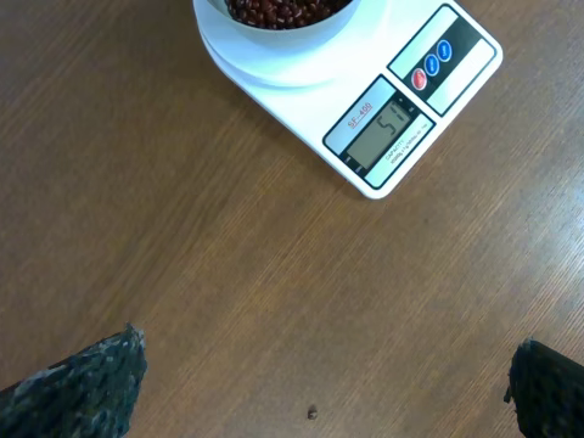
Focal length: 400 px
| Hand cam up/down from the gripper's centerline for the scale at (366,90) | Up. |
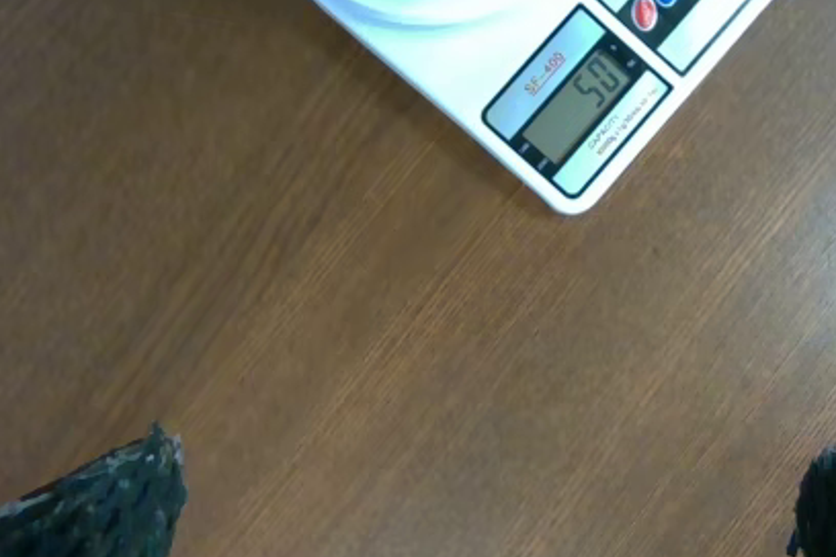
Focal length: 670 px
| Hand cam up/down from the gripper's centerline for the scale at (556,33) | Up. |
